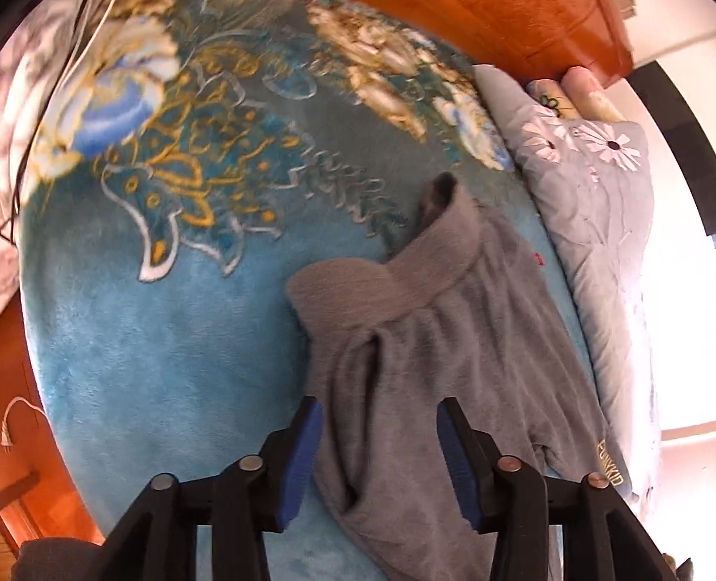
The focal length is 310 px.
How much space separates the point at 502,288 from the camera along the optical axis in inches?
9.54

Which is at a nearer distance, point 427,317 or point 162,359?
point 162,359

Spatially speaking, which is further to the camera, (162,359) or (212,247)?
(212,247)

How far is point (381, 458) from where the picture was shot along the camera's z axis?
0.154 m

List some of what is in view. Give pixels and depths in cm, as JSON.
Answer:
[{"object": "crumpled grey fleece garment", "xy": [452, 351], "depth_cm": 19.8}, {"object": "teal floral plush blanket", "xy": [169, 331], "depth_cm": 13.8}]

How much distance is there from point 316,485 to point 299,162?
0.219 m

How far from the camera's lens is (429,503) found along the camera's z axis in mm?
167

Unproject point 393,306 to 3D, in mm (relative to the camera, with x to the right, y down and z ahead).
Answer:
(22, 10, 188)

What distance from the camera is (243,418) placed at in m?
0.144

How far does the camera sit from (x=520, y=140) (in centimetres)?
47.9

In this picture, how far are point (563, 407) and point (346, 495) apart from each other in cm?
34.3

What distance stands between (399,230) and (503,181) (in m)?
0.298

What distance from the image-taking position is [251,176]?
19.2cm

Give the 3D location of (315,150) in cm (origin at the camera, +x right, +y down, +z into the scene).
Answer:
(-3.5, -11.4, 23.3)

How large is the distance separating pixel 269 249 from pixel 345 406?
0.102m

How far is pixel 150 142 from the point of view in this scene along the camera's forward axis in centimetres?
15.5

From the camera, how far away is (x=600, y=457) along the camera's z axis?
1.209 feet
